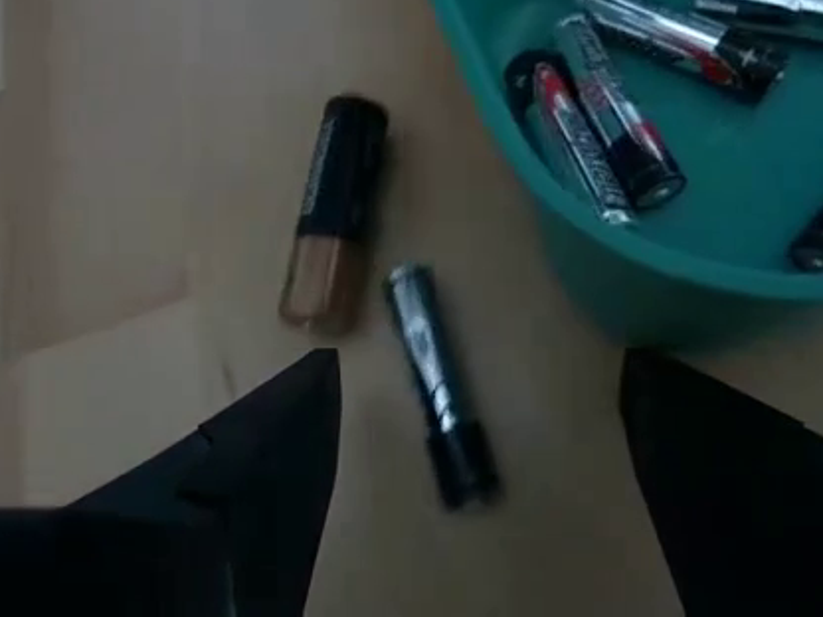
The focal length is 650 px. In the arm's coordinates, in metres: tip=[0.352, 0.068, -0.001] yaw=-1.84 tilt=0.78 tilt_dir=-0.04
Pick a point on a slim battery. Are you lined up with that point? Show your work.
Slim battery: at (643, 163)
Going straight down, the gripper lands at: (480, 389)
Gap right in the image: about 0.033 m
Gap up in the image: about 0.041 m
Image right, in the arm's axes = (cos(yaw), sin(yaw)) = (cos(-1.84), sin(-1.84)) = (-0.266, -0.964)
Image up, in the arm's axes = (-sin(yaw), cos(yaw)) = (0.964, -0.266)
Move = gap right * image right + gap up * image up = 0.033 * (-0.266, -0.964) + 0.041 * (0.964, -0.266) = (0.031, -0.043) m
Goal = tip + move = (0.352, 0.068) + (0.031, -0.043) = (0.383, 0.025) m
Distance to move = sqrt(0.031^2 + (-0.043)^2) = 0.053 m
Lined up (within 0.02 m)? 0.053 >= 0.02, so no
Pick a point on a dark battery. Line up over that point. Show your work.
Dark battery: at (457, 447)
Going straight down, the gripper lands at: (480, 389)
Gap right in the image: about -0.004 m
Gap up in the image: about -0.011 m
Image right, in the arm's axes = (cos(yaw), sin(yaw)) = (cos(-1.84), sin(-1.84)) = (-0.266, -0.964)
Image up, in the arm's axes = (-sin(yaw), cos(yaw)) = (0.964, -0.266)
Move = gap right * image right + gap up * image up = -0.004 * (-0.266, -0.964) + (-0.011) * (0.964, -0.266) = (-0.010, 0.007) m
Goal = tip + move = (0.352, 0.068) + (-0.010, 0.007) = (0.342, 0.075) m
Distance to move = sqrt((-0.010)^2 + 0.007^2) = 0.012 m
Already lined up (within 0.02 m)? 0.012 < 0.02, so yes
